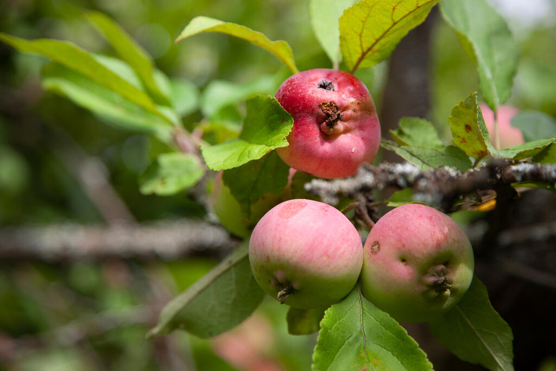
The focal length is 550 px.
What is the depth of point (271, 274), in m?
0.24
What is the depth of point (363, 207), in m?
0.28
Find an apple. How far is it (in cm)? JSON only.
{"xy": [416, 263], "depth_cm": 23.7}
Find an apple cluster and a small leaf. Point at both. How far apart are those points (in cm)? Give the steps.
Apple cluster: at (329, 240), depth: about 23.6 cm
Small leaf: at (244, 34), depth: about 27.6 cm
Difference in the image plane: about 10.6 cm
Depth difference = 27.6 - 23.6 = 4.0 cm
Distance = sqrt(difference in the image plane^2 + depth difference^2) = sqrt(10.6^2 + 4.0^2) = 11.3 cm
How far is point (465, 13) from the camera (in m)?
0.33
